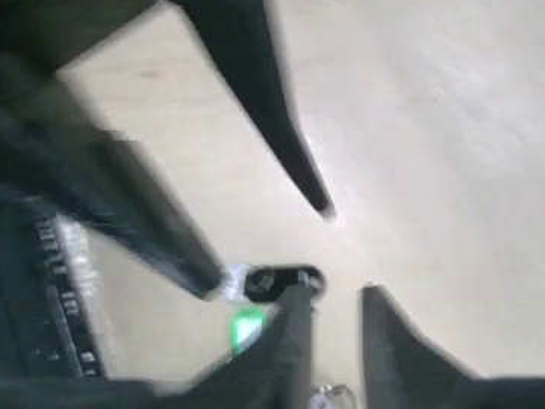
the surface at (333, 305) / the surface at (351, 299) distance: 11mm
the surface at (6, 11) observed depth: 151mm
camera-nearest of the surface at (12, 12) and the surface at (306, 88): The surface at (12, 12)
the surface at (6, 11) ↔ the surface at (306, 88) distance: 301mm
the surface at (351, 299) depth estimate: 396mm
